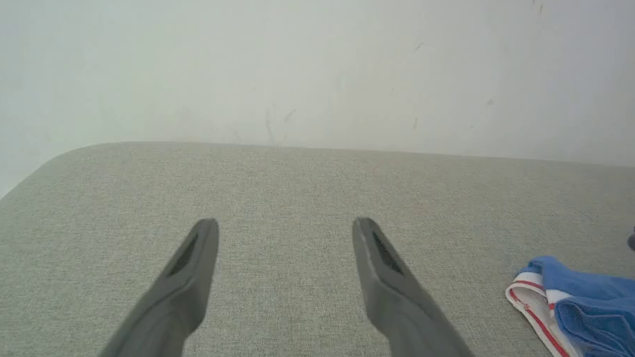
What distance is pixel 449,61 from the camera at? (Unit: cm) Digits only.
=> 58.7
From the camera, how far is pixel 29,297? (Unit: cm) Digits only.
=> 23.2
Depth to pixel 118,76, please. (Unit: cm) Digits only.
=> 56.3
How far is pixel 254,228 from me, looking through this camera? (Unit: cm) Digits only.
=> 30.0
